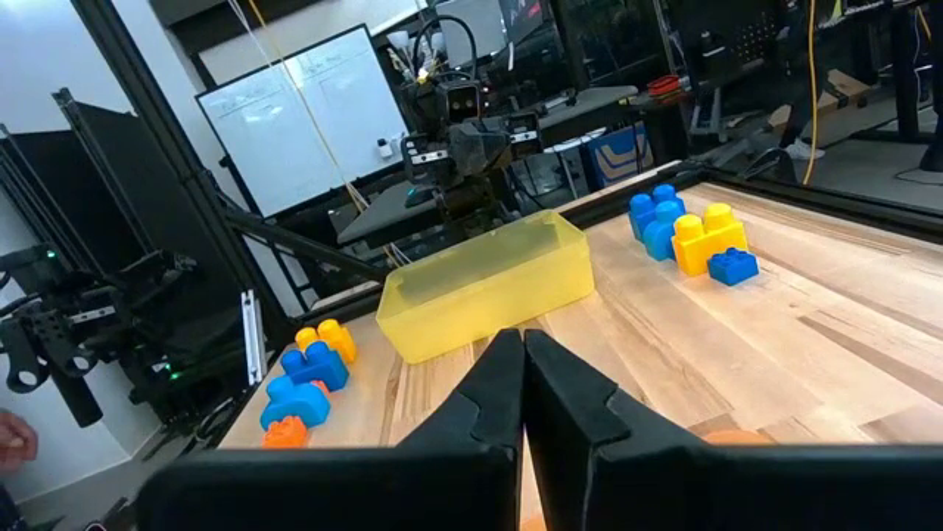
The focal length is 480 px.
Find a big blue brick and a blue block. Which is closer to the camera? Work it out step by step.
Big blue brick: at (659, 230), depth ≈ 54.6 cm
Blue block: at (731, 266), depth ≈ 45.2 cm
Comparison: 45.2 < 54.6
Closer: blue block
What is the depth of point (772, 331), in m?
0.38
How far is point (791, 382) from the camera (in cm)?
32.1
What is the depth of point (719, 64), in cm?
224.8
